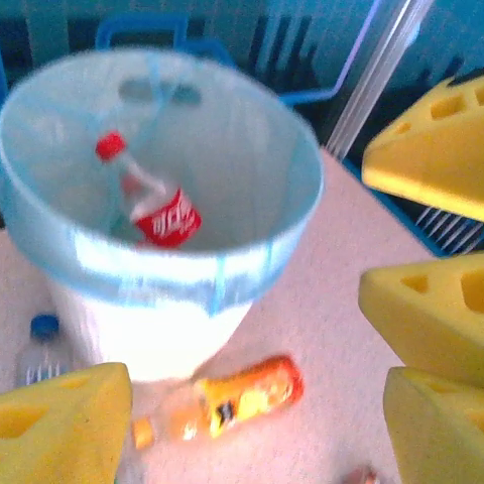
the bin at <49, 252> is the destination; in depth from the camera, the blue-capped bottle at <41, 348> goes closer
Considering only the image's vertical axis, the way the blue-capped bottle at <41, 348> lies from the bin at <49, 252> is down.
Horizontal side of the fingertips where the bin at <49, 252> appears: left
to get centred horizontally in the frame, the blue-capped bottle at <41, 348> needs to go right.
